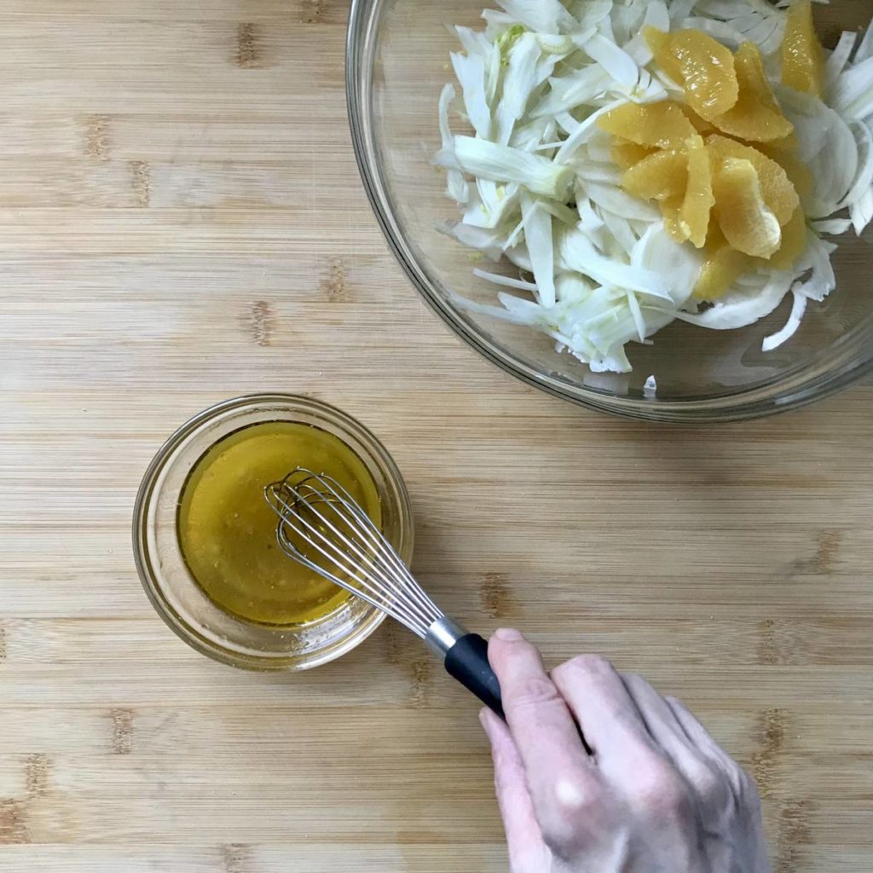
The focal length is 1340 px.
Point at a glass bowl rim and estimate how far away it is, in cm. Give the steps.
Pixel: (155, 581)
Edge pixels: (194, 649), (336, 407)
Size in the image = √((336 - 194)² + (649 - 407)²) = 281 px
Real size ≈ 10.1 cm
Distance = focal length × real size / size in the image = 1340 × 10.1 / 281 = 48.2 cm
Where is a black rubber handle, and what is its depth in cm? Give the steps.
Pixel: (475, 669)
Edge pixels: (458, 640), (501, 718)
Size in the image = √((501 - 458)² + (718 - 640)²) = 89 px
Real size ≈ 3.0 cm
Distance = focal length × real size / size in the image = 1340 × 3.0 / 89 = 45.2 cm
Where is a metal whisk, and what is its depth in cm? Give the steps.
Pixel: (372, 572)
Edge pixels: (273, 482), (501, 706)
Size in the image = √((501 - 273)² + (706 - 482)²) = 320 px
Real size ≈ 11.7 cm
Distance = focal length × real size / size in the image = 1340 × 11.7 / 320 = 49.0 cm
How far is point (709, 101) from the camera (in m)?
0.450
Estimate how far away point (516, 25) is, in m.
0.471
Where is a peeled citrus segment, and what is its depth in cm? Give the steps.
Pixel: (696, 193)
Edge pixels: (695, 246), (699, 136)
Size in the image = √((699 - 695)² + (246 - 136)²) = 110 px
Real size ≈ 3.7 cm
Distance = focal length × real size / size in the image = 1340 × 3.7 / 110 = 45.1 cm
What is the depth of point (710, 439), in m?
0.502
